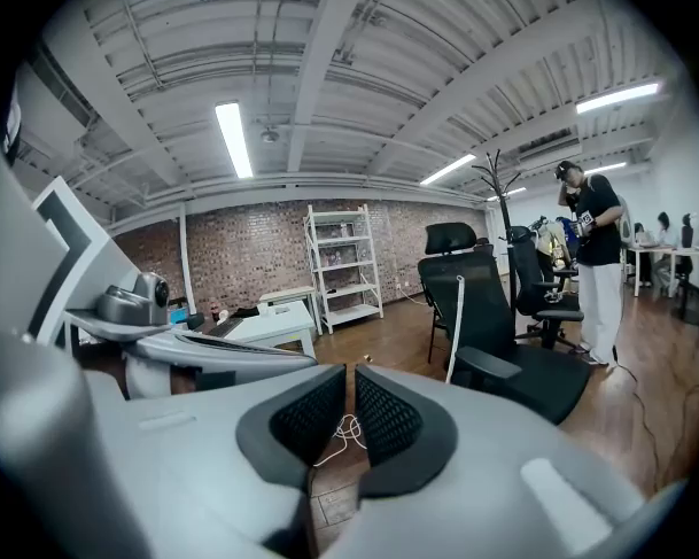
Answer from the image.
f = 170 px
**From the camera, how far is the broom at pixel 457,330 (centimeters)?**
67.7

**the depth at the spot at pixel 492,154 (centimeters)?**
221.4

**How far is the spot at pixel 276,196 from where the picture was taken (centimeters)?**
276.0

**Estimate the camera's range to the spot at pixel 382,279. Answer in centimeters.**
358.9

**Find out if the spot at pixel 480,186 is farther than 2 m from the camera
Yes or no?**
Yes

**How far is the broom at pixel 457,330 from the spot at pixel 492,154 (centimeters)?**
367.4

